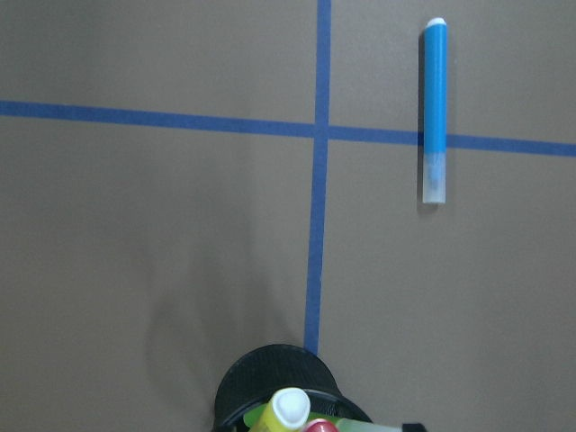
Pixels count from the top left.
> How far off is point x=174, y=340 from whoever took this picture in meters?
0.270
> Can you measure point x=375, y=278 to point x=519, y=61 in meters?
0.192
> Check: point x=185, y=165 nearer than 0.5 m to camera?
yes
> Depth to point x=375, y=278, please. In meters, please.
0.286
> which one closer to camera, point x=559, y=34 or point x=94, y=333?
point x=94, y=333
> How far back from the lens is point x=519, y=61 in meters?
0.306
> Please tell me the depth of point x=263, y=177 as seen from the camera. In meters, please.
0.282
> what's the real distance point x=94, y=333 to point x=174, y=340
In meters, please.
0.050
